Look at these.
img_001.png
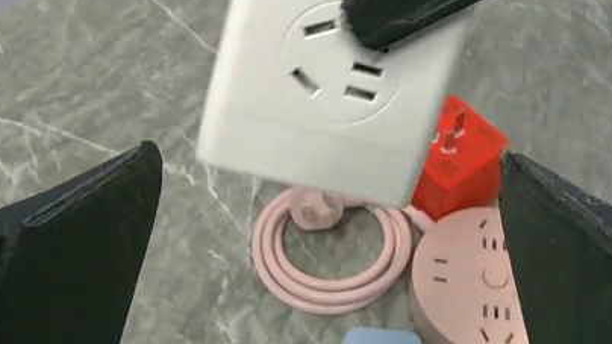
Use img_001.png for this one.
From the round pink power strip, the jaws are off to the left as seen in the photo.
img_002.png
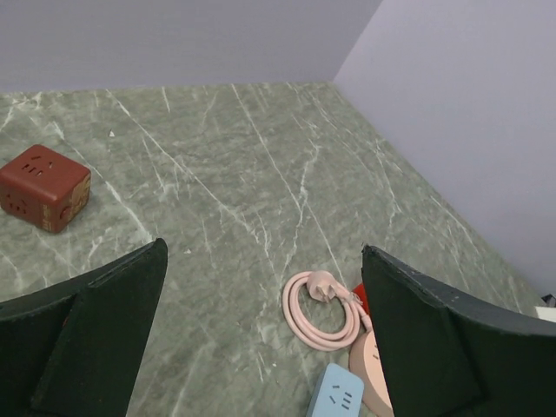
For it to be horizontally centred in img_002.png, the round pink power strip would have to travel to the left.
